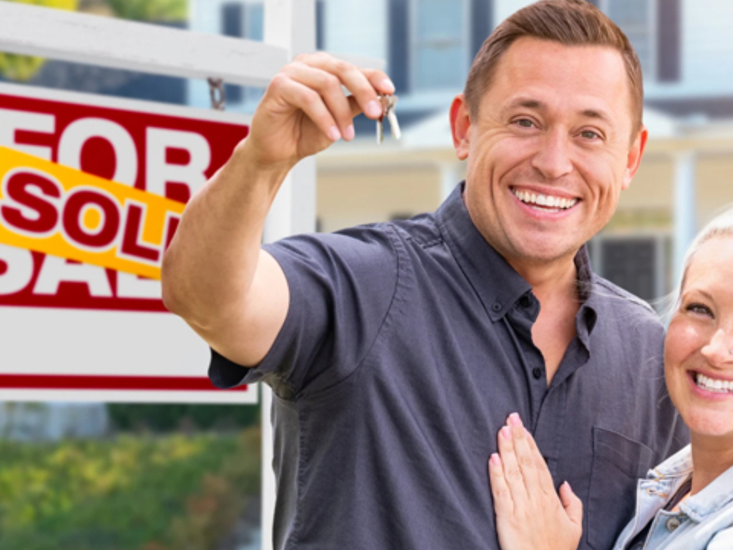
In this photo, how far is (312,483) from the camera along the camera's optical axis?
2221 millimetres

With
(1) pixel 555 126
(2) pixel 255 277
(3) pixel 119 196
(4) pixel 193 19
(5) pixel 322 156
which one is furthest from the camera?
(4) pixel 193 19

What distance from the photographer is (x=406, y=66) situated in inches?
776

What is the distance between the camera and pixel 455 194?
2.50 metres

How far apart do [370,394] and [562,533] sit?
0.40m

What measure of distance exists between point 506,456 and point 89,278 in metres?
1.29

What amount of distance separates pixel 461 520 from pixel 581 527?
0.25 meters

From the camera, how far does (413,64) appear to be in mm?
19774

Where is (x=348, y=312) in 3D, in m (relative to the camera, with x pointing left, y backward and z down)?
(0.03, -2.16, 0.06)

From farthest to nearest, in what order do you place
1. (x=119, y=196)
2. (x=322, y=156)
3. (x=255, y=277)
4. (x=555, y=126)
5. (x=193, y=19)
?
(x=193, y=19) → (x=322, y=156) → (x=119, y=196) → (x=555, y=126) → (x=255, y=277)

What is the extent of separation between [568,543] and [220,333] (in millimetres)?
711

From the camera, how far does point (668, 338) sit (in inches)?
93.6

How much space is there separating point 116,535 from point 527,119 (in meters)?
14.2

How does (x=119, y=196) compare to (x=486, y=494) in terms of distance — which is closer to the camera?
(x=486, y=494)

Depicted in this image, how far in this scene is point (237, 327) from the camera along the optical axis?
6.51 feet

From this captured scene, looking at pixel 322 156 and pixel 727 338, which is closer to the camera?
pixel 727 338

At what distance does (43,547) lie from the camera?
1588cm

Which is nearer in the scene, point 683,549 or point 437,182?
point 683,549

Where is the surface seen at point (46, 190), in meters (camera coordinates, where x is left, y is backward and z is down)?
(0.69, -3.17, -0.18)

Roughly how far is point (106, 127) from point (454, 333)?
121 centimetres

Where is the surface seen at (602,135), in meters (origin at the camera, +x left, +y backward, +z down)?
(-0.39, -2.38, -0.23)

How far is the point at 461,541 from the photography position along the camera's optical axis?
223cm

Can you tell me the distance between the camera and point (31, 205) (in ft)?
10.4
